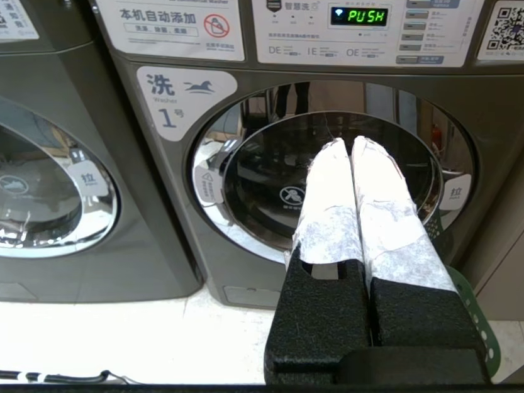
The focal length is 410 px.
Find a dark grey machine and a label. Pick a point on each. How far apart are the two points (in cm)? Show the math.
Dark grey machine: pixel (346, 44), depth ~ 53.8 cm
Label: pixel (170, 19), depth ~ 52.6 cm
Difference across the image ~ 22.8 cm
Depth difference = 53.8 - 52.6 = 1.2 cm
Distance = sqrt(difference across the image**2 + depth difference**2) = sqrt(22.8**2 + 1.2**2) = 22.8 cm
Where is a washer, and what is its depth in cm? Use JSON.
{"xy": [44, 225], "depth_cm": 91.8}
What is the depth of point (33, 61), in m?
0.603
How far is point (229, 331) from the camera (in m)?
1.178
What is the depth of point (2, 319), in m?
1.182
